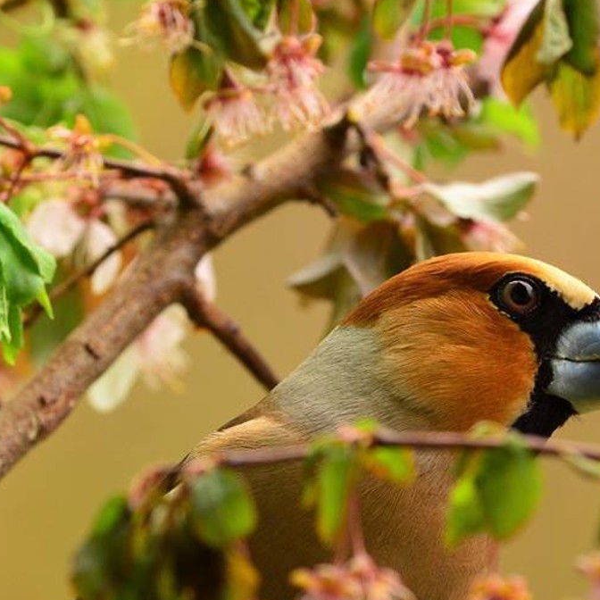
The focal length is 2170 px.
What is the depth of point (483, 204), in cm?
28.7
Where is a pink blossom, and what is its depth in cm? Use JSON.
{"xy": [153, 352], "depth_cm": 30.8}
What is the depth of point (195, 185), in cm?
28.1
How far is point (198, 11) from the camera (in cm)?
25.0
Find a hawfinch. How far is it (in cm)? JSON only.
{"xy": [447, 387], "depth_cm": 27.3}
